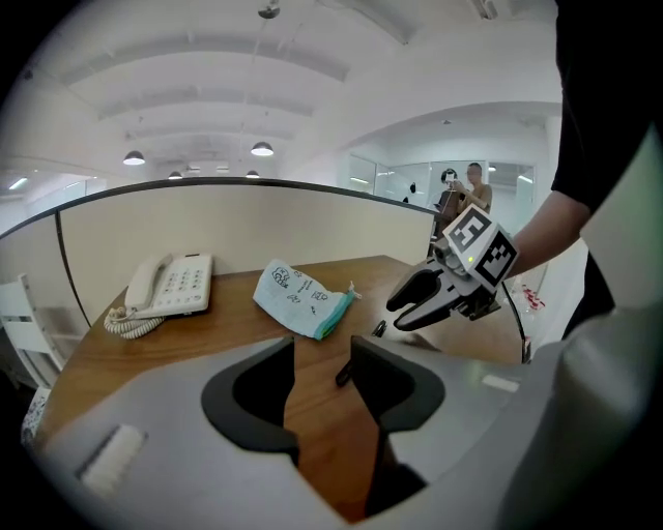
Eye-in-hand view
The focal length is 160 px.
Q1. I want to know how far the surface at (x=441, y=200) is from the surface at (x=448, y=290).
A1. ~1.74 metres.

Q2. Determine the distance from the surface at (x=438, y=171) to the surface at (x=267, y=290).
A2. ~4.05 metres.

Q3. The surface at (x=224, y=156) is further than the surface at (x=441, y=200) by how much?
A3. ~2.24 metres.

Q4. I need to know which of the surface at (x=448, y=290) and the surface at (x=438, y=171) is farther from the camera.
A4. The surface at (x=438, y=171).

Q5. How far is the surface at (x=267, y=290) from where the picture was taken?
A5. ~0.27 metres.

Q6. the camera and the surface at (x=448, y=180) less than 3 metres apart?
A6. Yep.

Q7. What distance separates the surface at (x=205, y=349) from the camera?
A7. ~0.18 metres.

Q8. Quick check: how far is the surface at (x=448, y=180) from the surface at (x=205, y=349)?
A8. ~1.94 metres.

